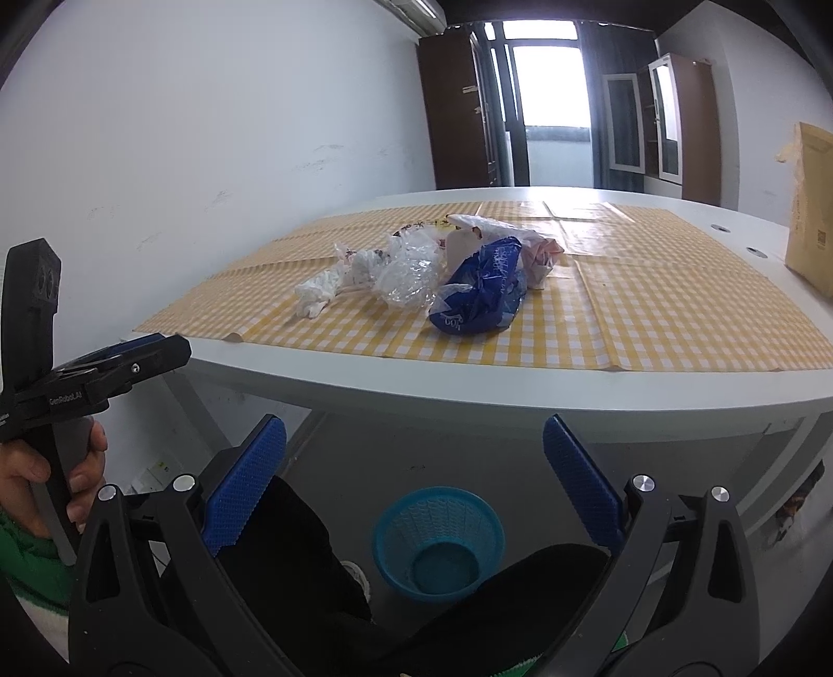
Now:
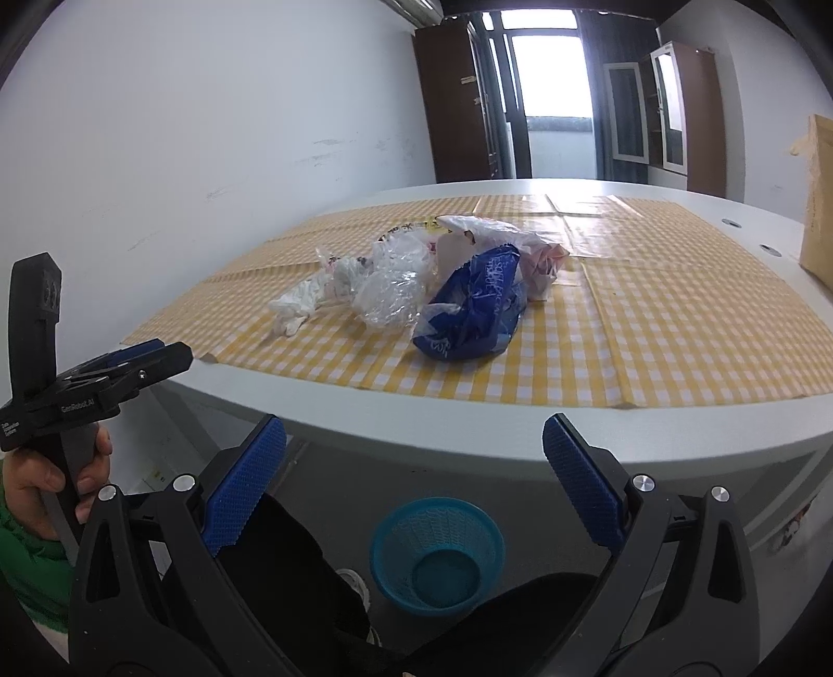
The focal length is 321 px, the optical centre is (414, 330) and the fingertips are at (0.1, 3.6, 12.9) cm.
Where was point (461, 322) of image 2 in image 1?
[472, 300]
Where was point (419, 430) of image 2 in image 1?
[438, 387]
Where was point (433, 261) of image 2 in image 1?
[442, 255]
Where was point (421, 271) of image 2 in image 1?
[434, 261]
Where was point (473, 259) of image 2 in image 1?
[481, 249]
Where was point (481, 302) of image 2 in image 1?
[490, 282]
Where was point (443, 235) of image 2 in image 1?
[452, 232]
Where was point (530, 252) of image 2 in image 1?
[530, 245]
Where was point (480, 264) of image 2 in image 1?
[488, 252]
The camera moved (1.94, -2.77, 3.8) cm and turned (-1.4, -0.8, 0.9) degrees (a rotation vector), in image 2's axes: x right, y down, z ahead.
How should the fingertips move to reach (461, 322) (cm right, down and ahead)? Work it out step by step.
In image 1: (472, 300)
Lens distortion: small
With the camera's turn undone = (472, 300) rotated by (1.4, 0.8, -0.9) degrees = (476, 291)
Disparity in y = 291 - 322 = -31 px
Pixels from centre = 291 - 330 = -39 px
Depth = (focal length * move down - pixels from centre * move ahead) / disparity = (321 * (-2.77) - (-39) * 3.8) / (-31) = (-889.17 - (-148.2)) / (-31) = -740.97 / (-31) = 23.9 cm
Right of the camera = (x - centre x) * depth / focal length = (461 - 414) * 23.9 / 321 = 3.5 cm
Down from the camera = (y - centre y) * depth / focal length = (322 - 330) * 23.9 / 321 = -0.6 cm
From the fingertips = (right, down, depth) - fingertips = (3.5, -0.6, 23.9) - (0.1, 3.6, 12.9) = (3.4, -4.2, 11.0) cm
Is that point where the fingertips would close? no
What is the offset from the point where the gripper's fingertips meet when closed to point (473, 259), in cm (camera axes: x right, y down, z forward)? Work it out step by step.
In image 1: (481, 249)
Lens distortion: too large to triangulate
Estimated depth: about 24.8 cm
Right of the camera: about 4.7 cm
Down from the camera: about -5.7 cm
From the fingertips = (right, down, depth) - fingertips = (4.7, -5.7, 24.8) - (0.1, 3.6, 12.9) = (4.6, -9.3, 11.9) cm
Is that point where the fingertips would close? no
